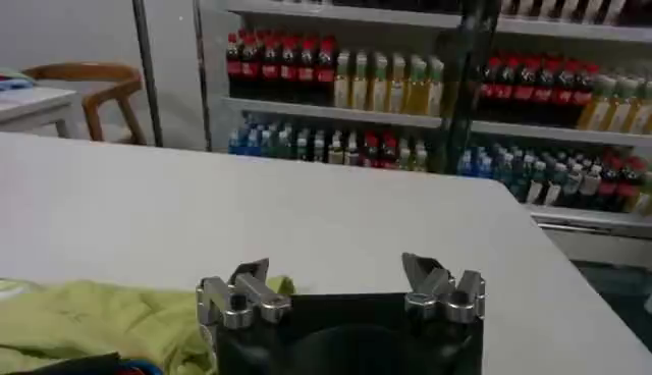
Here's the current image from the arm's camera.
Operator: In the actual world, the surface at (272,15) is how far from the surface at (285,151)?
Robot: The distance is about 61.9 cm.
Operator: In terms of depth, which comes first from the camera: the surface at (180,272) or the surface at (272,15)?
Robot: The surface at (180,272), by the look of it.
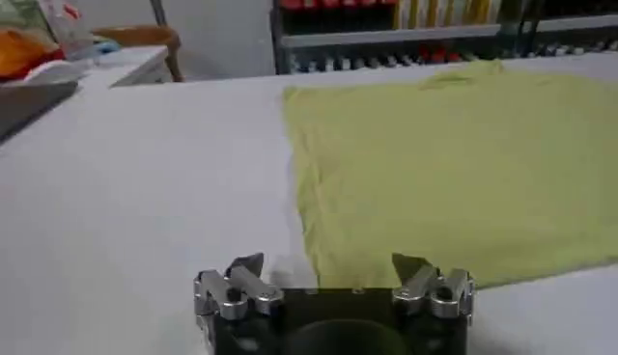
Operator: In the actual world, the surface at (122,201) is how far from the surface at (62,305)?
Robot: The distance is about 12.1 cm.
Operator: In terms of depth, which comes first from the camera: the surface at (432,256) or the surface at (118,90)?
Robot: The surface at (432,256), by the look of it.
